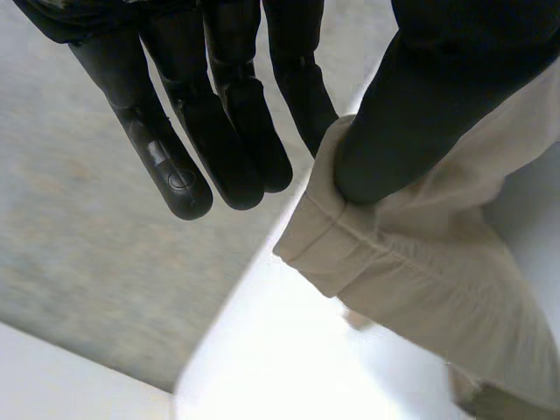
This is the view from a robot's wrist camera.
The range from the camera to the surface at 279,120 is 80 cm.
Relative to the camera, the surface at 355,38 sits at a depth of 84 cm.
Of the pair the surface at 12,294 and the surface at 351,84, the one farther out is the surface at 351,84.
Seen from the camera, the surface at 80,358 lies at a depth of 69 cm.
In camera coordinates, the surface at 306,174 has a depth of 84 cm.
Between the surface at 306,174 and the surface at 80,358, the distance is 63 cm.
